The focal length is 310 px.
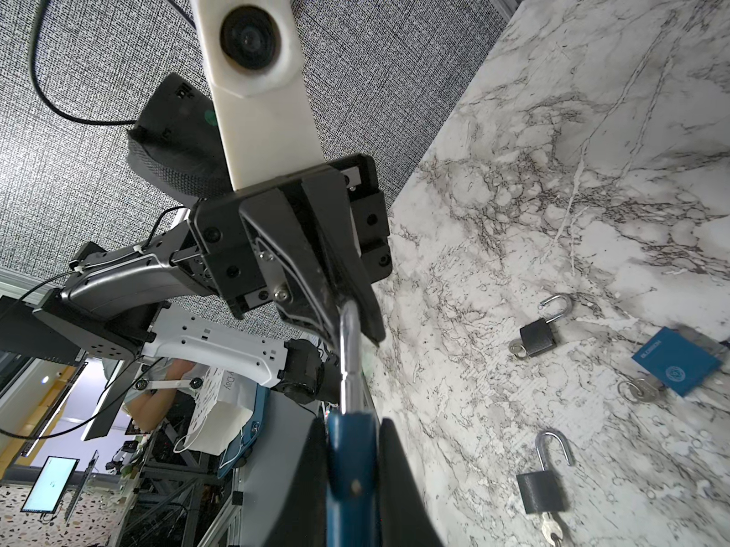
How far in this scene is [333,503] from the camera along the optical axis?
75 millimetres

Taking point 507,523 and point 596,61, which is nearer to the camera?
point 507,523

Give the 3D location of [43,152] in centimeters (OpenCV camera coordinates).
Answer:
(-61.1, -21.5, 55.9)

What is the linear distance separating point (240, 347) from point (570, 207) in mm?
476

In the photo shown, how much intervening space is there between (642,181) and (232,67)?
0.386 meters

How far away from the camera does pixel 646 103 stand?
335 millimetres

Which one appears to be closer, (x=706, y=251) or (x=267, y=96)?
(x=267, y=96)

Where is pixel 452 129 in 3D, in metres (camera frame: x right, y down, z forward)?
(0.182, -0.283, 0.635)

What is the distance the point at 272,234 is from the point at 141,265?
24.5 cm

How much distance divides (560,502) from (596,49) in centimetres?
51.4

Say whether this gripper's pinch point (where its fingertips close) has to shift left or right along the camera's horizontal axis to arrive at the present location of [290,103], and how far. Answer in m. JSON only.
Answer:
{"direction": "left", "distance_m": 0.031}

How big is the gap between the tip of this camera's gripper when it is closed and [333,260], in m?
0.056

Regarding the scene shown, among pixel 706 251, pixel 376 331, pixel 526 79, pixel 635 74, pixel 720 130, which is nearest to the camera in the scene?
pixel 376 331

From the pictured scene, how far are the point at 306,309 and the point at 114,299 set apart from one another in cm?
30.3

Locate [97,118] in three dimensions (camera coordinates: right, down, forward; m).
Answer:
(-0.507, -0.275, 0.559)

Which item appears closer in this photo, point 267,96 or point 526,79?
point 267,96

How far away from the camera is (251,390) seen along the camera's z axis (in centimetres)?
92.4

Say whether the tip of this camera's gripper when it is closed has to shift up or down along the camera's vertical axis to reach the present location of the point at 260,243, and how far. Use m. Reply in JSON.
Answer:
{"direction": "up", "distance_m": 0.060}

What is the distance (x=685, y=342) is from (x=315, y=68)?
26.95 inches

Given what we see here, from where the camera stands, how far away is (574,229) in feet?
1.147

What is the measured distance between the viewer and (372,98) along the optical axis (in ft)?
2.225

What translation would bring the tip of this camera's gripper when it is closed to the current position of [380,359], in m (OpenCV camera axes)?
(0.029, 0.094, 0.450)

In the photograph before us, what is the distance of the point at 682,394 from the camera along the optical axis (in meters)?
0.229

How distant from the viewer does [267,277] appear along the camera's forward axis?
0.503ft

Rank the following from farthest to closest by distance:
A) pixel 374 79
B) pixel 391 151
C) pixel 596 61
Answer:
pixel 391 151
pixel 374 79
pixel 596 61

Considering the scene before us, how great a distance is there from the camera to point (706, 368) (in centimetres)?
22.4

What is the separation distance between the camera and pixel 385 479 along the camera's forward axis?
70 millimetres
